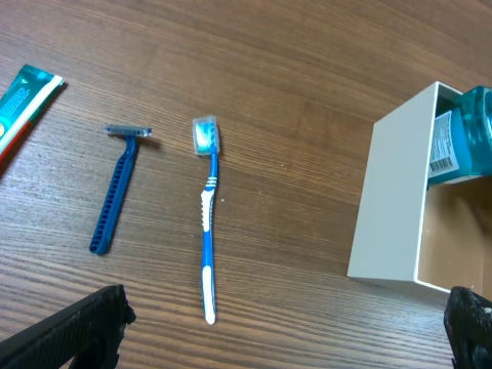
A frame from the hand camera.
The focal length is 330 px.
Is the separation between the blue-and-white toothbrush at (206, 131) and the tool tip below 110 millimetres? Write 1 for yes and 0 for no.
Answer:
0
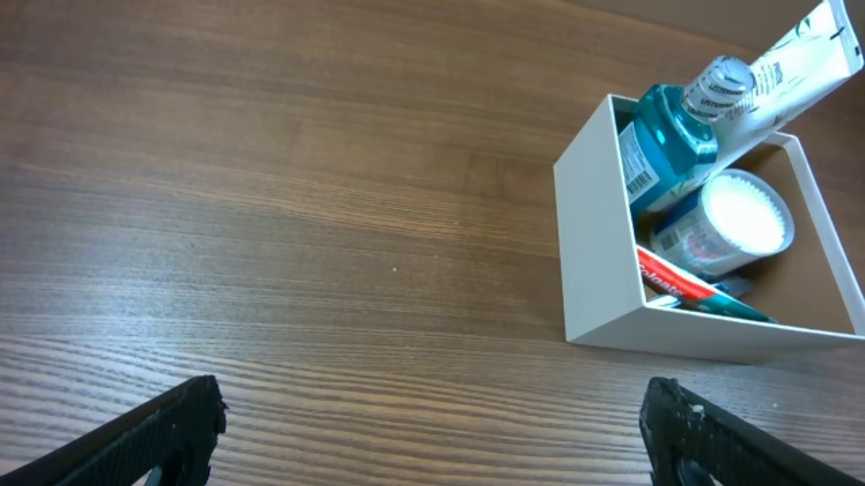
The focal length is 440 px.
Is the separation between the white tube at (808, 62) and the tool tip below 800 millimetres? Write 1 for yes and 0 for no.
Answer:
1
